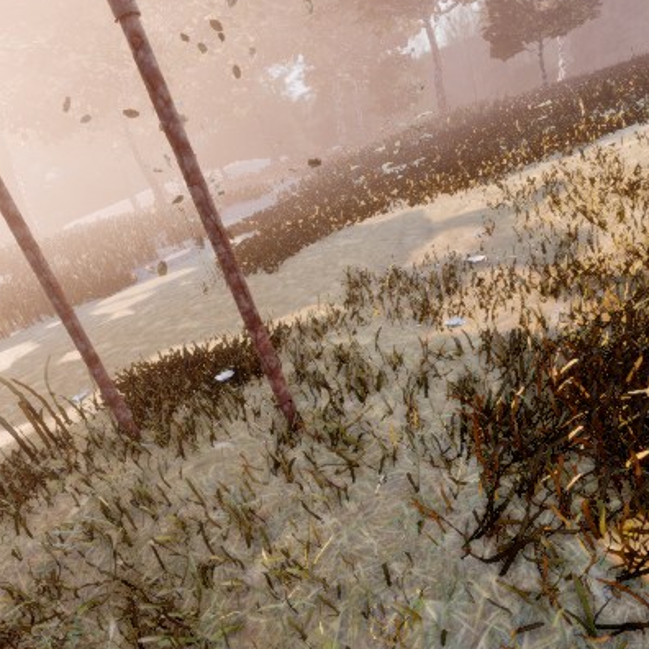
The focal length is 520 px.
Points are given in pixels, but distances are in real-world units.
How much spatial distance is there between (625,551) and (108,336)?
461 inches

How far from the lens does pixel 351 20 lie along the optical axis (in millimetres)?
63081

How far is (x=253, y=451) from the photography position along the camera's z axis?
5.05 metres

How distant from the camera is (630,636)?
8.41ft

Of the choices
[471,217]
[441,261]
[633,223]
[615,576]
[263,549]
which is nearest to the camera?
[615,576]

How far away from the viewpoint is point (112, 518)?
15.0ft

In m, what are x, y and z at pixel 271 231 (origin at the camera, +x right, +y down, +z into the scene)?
(-1.90, -3.15, 18.73)

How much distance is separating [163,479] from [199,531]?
2.61ft

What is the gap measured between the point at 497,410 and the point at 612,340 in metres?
1.68

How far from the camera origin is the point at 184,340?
10174mm

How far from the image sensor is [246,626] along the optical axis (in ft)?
11.3

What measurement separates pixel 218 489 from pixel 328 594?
143 centimetres

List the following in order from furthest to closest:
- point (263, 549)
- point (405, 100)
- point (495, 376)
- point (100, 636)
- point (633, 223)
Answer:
point (405, 100)
point (633, 223)
point (495, 376)
point (100, 636)
point (263, 549)

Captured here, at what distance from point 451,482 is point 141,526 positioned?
2741 mm

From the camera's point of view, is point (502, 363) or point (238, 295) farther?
point (502, 363)

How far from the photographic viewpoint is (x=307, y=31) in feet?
237

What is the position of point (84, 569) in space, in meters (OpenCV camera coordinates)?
(-2.07, 2.12, 4.30)

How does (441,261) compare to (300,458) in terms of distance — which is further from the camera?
(441,261)

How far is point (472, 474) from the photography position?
3.91 metres

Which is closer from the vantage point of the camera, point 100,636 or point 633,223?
point 100,636

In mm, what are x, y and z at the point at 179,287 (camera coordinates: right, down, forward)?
(-4317, -1015, 15583)

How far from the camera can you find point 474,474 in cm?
391

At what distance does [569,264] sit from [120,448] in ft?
21.9
